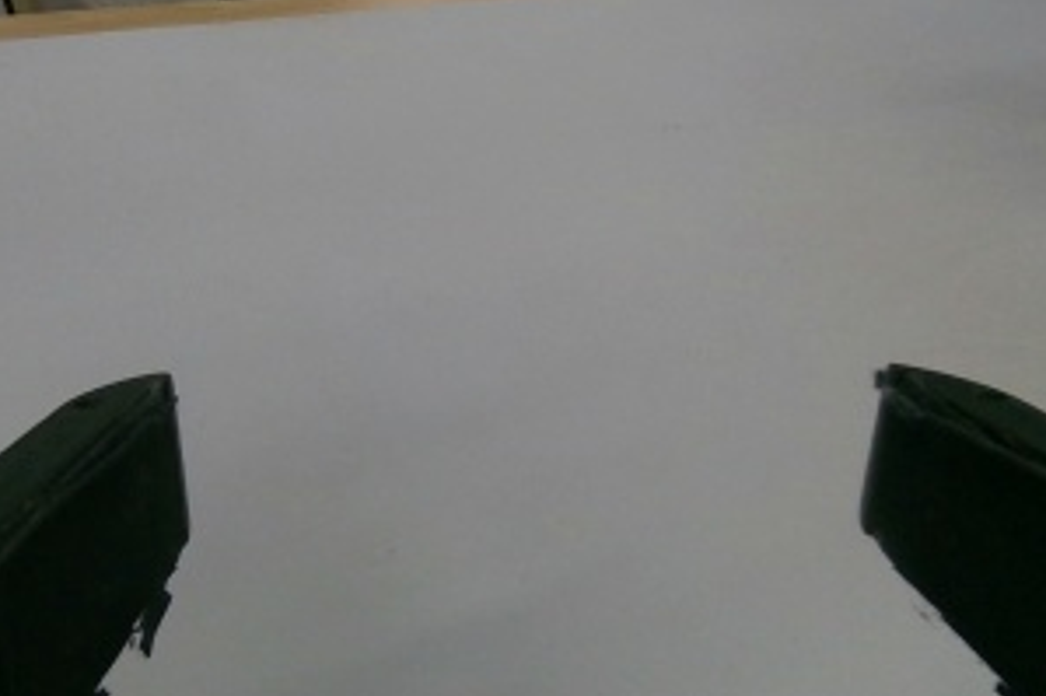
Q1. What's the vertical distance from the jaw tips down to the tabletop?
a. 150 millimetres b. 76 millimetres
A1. b

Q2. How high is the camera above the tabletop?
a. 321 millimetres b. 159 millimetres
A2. b

